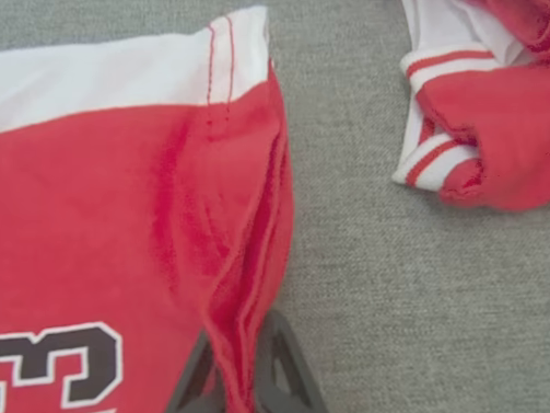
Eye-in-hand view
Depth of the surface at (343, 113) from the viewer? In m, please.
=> 0.168
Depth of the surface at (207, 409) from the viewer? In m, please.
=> 0.075
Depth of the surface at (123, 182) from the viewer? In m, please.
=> 0.131
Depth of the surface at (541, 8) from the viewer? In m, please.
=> 0.151
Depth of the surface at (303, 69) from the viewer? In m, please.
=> 0.181
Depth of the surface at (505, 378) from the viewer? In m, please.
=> 0.116
